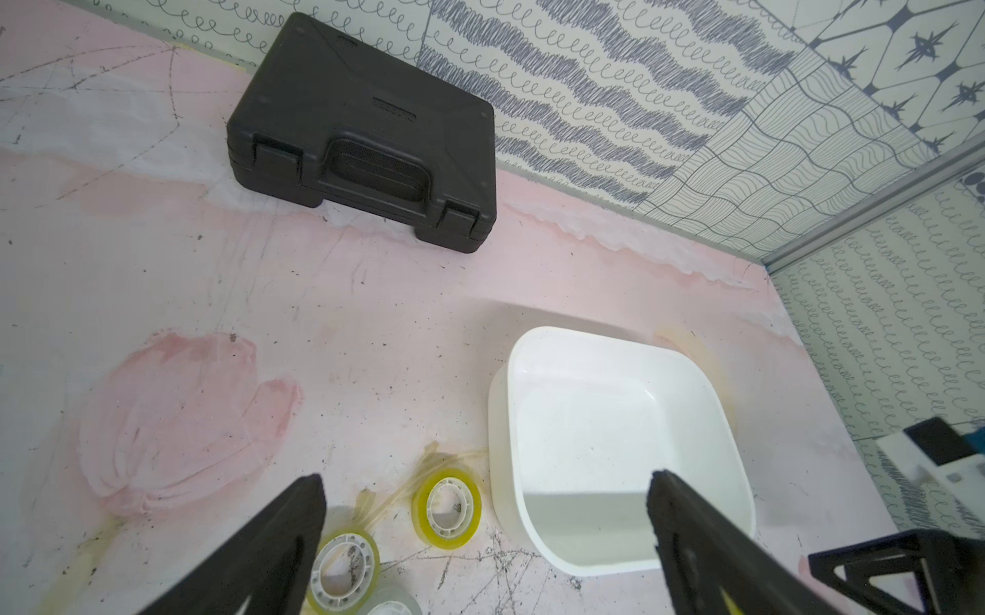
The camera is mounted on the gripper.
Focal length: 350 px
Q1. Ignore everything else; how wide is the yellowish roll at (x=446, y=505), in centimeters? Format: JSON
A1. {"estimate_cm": 5.1}

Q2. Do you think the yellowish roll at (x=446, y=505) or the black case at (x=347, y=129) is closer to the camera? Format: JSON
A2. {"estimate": "yellowish roll"}

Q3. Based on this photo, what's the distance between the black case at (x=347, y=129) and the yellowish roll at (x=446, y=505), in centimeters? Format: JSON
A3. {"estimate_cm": 30.6}

